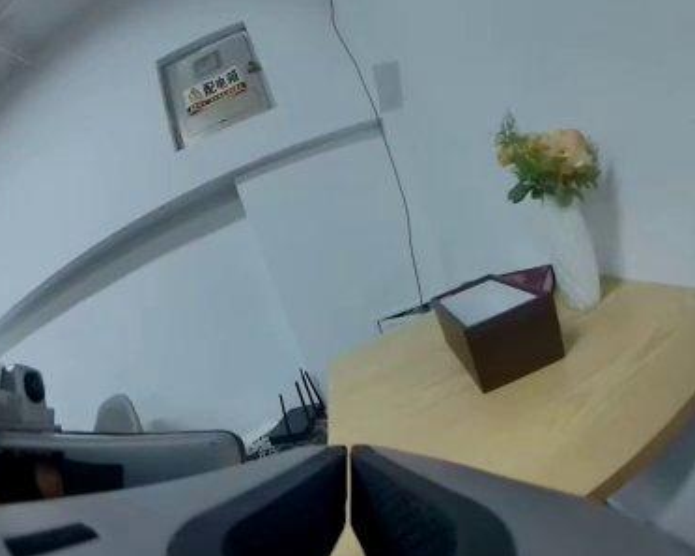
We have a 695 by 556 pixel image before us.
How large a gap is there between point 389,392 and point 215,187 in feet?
3.581

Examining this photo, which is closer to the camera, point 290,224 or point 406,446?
point 406,446

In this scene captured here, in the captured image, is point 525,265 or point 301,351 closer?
point 525,265

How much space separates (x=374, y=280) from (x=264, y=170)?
64.2cm

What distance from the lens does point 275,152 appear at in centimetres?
106.9

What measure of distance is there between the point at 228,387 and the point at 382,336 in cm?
87.8

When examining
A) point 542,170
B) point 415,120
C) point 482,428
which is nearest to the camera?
point 482,428

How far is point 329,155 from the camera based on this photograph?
3.696 ft

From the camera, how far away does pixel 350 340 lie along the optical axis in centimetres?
116.3

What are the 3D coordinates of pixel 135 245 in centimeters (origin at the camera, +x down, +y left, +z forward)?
(-17.6, 100.9, 116.5)

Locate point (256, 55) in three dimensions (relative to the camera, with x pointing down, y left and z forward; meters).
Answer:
(-0.992, 0.391, 1.057)

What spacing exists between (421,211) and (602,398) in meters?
1.011

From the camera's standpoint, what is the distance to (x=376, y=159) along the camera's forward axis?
3.722 feet

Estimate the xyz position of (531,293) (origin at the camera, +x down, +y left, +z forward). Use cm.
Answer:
(1.7, -24.9, 34.3)

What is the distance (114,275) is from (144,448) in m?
1.532

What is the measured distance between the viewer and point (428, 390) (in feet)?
1.280

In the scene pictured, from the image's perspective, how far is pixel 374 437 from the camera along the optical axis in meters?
0.335

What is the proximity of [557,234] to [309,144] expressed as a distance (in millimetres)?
984

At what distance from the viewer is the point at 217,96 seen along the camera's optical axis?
3.608 feet

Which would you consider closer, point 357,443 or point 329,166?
point 357,443

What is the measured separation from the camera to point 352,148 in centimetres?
113.1

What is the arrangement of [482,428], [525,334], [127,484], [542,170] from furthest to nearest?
[542,170] → [525,334] → [482,428] → [127,484]

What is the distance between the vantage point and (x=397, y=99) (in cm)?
107.3
